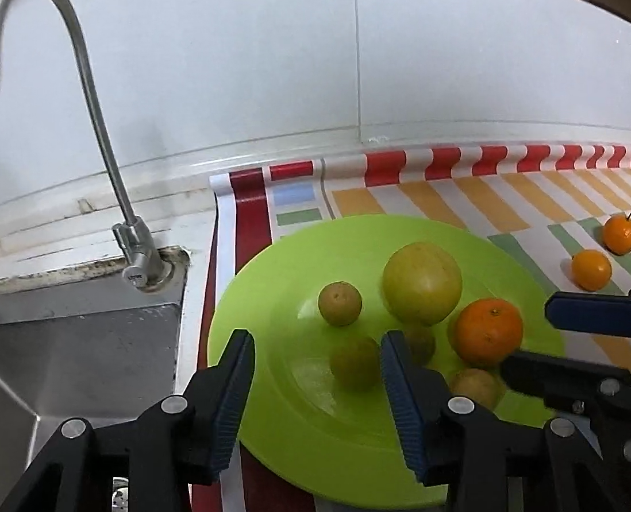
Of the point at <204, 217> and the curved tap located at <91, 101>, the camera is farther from the point at <204, 217>.
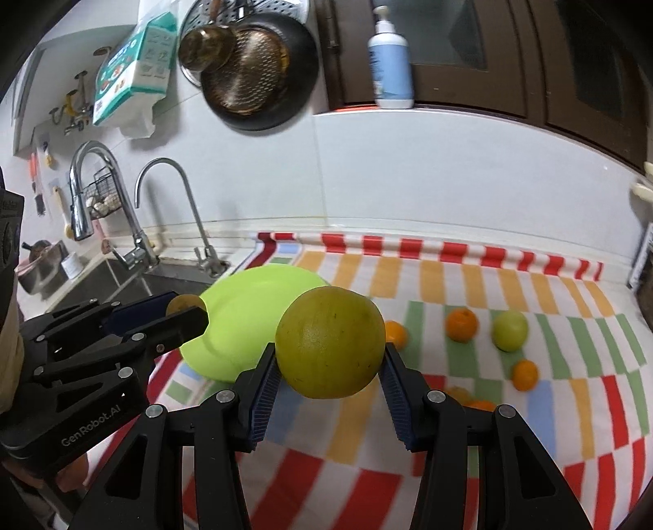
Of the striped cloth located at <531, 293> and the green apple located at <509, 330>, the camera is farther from the striped cloth.
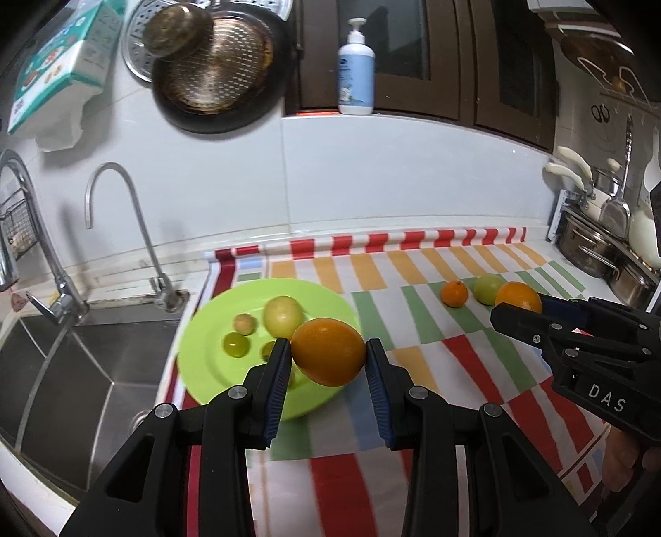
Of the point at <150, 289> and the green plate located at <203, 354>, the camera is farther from the point at <150, 289>.
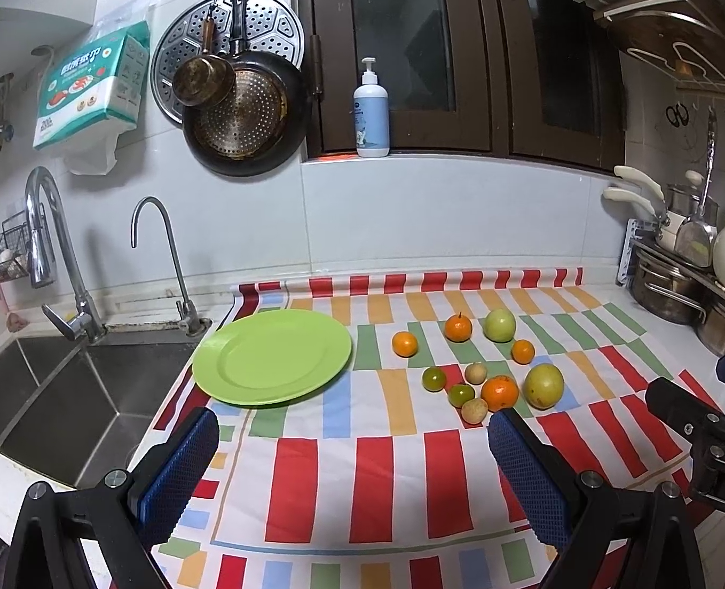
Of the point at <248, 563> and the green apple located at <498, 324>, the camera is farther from the green apple located at <498, 324>.
